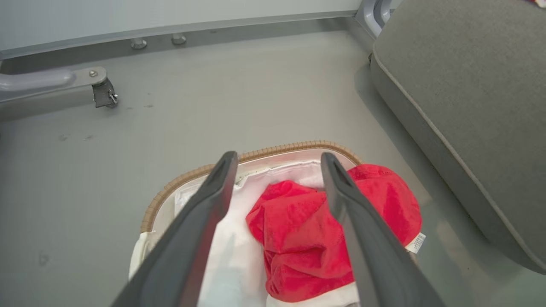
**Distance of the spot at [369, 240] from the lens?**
That's 6.4 centimeters.

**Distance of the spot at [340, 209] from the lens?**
That's 8.3 centimeters.

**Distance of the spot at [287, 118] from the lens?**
That's 50.3 centimeters.

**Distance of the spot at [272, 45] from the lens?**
That's 62.4 centimeters.

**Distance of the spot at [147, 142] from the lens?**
That's 42.7 centimeters.

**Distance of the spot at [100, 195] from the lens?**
That's 36.7 centimeters.

